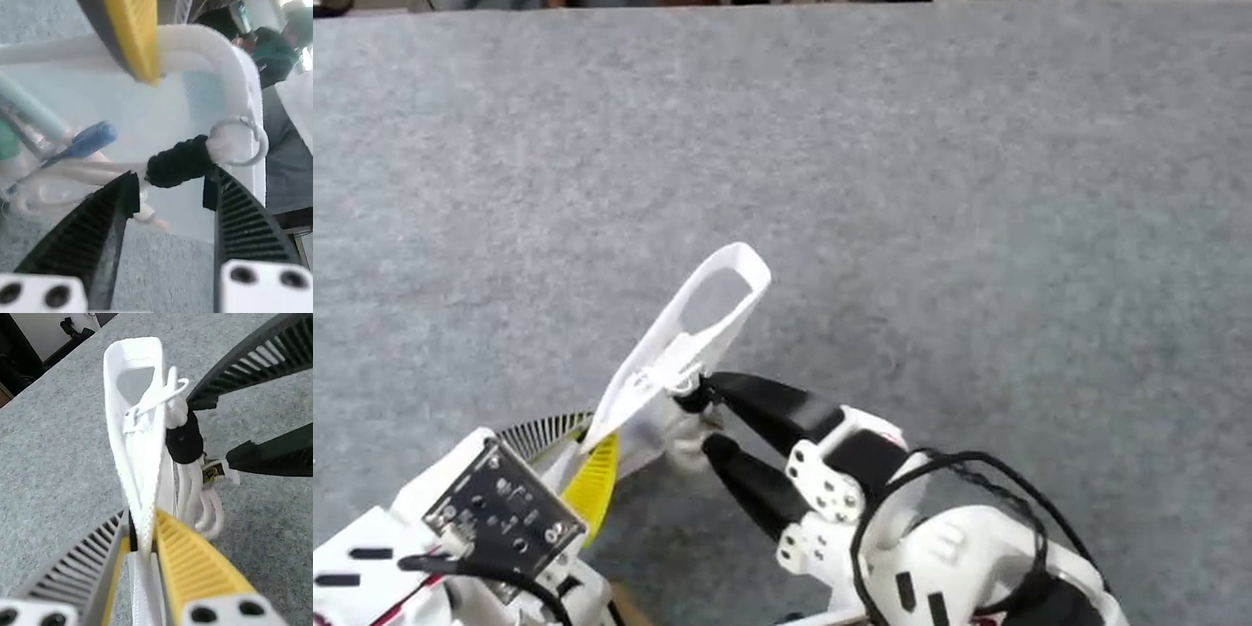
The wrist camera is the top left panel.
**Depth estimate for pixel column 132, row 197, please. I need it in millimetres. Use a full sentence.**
Seen from the camera, pixel column 132, row 197 lies at a depth of 127 millimetres.

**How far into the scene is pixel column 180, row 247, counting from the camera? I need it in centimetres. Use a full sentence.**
The estimated depth of pixel column 180, row 247 from the camera is 48.4 centimetres.

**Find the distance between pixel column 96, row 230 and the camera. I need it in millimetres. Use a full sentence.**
Pixel column 96, row 230 has a depth from the camera of 99 millimetres.

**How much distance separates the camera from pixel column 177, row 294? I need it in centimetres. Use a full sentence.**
Relative to the camera, pixel column 177, row 294 sits at a depth of 43.1 centimetres.

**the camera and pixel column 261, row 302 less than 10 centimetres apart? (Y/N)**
Y.

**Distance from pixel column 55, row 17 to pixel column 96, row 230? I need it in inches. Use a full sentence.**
The segment joining pixel column 96, row 230 and pixel column 55, row 17 has a length of 15.7 inches.

